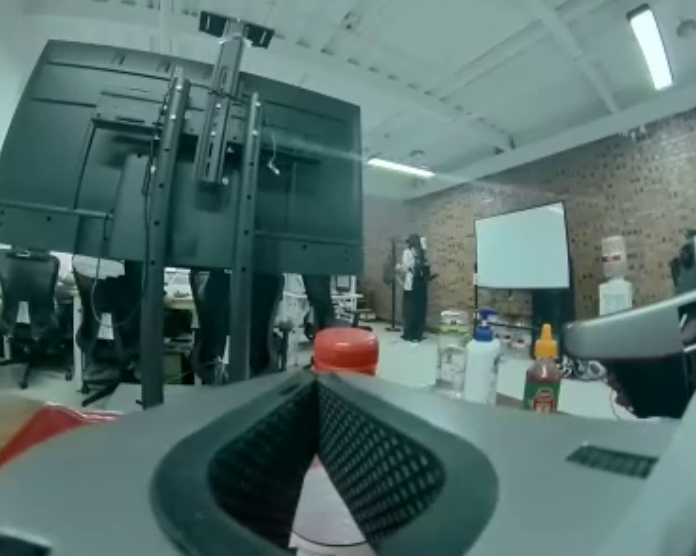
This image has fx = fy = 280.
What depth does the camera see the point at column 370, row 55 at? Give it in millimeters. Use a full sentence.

The point at column 370, row 55 has a depth from the camera of 2239 millimeters.

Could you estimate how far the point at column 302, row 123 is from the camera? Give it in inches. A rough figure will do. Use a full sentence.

In this image, the depth of the point at column 302, row 123 is roughly 36 inches.

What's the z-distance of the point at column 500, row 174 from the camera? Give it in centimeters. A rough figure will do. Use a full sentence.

The camera is separated from the point at column 500, row 174 by 412 centimeters.

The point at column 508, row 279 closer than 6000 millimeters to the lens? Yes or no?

Yes.

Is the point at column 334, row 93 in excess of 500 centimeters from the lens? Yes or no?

No.

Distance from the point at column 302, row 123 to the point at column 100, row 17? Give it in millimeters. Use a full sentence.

Taking depth into account, the point at column 100, row 17 and the point at column 302, row 123 are 2206 millimeters apart.

